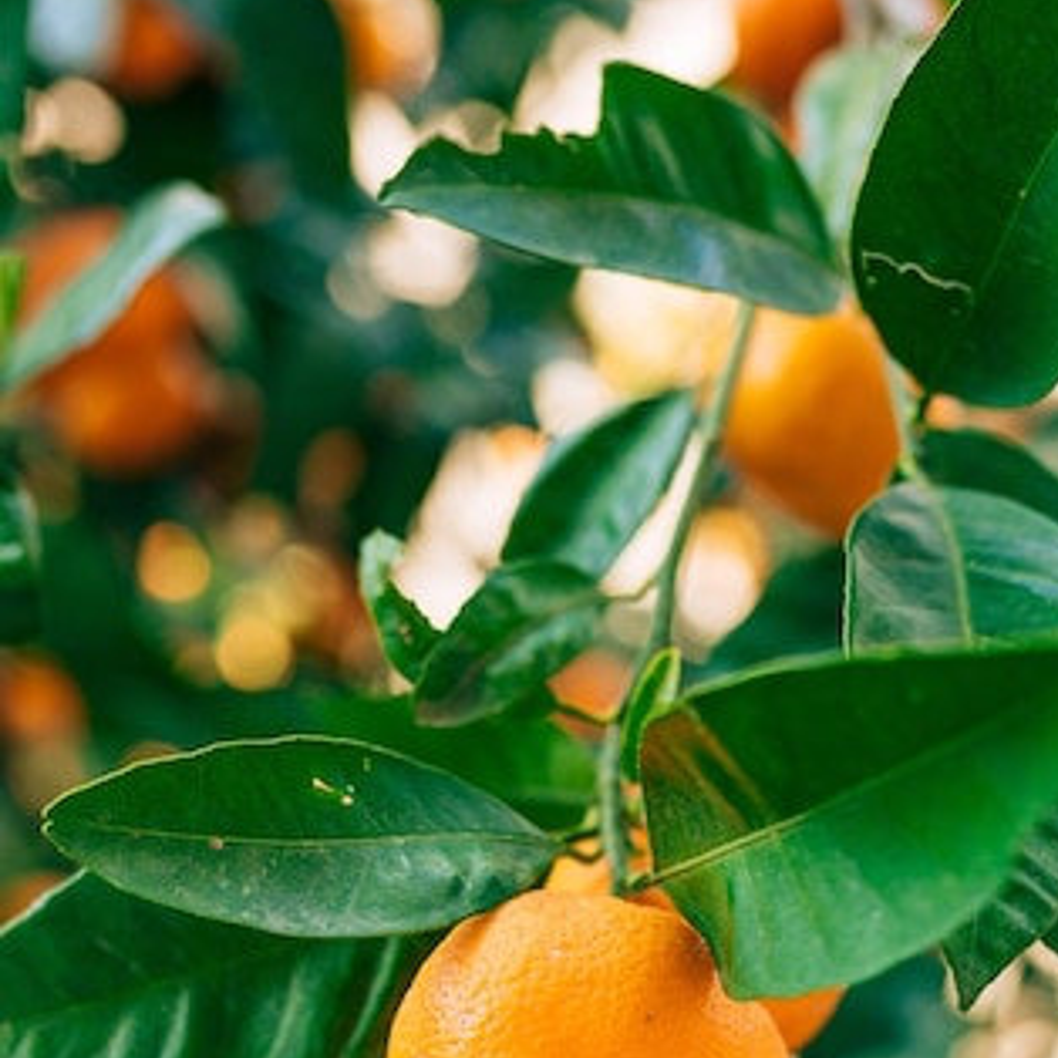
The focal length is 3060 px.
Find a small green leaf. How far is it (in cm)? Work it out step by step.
Location: (301, 837)
Endpoints: (45, 817), (550, 857)
Apparent span = √((550 − 45)² + (857 − 817)²) = 507 px
True span ≈ 7.8 cm
Distance from the camera = focal length × true span ÷ apparent span = 3060 × 7.8 ÷ 507 = 47.1 cm
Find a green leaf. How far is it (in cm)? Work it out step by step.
Location: (995, 604)
Endpoints: (955, 490), (1049, 921)
Apparent span = √((1049 − 955)² + (921 − 490)²) = 441 px
True span ≈ 7.0 cm
Distance from the camera = focal length × true span ÷ apparent span = 3060 × 7.0 ÷ 441 = 48.6 cm
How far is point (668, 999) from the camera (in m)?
0.470
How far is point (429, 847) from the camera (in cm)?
48.5
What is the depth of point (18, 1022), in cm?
50.3
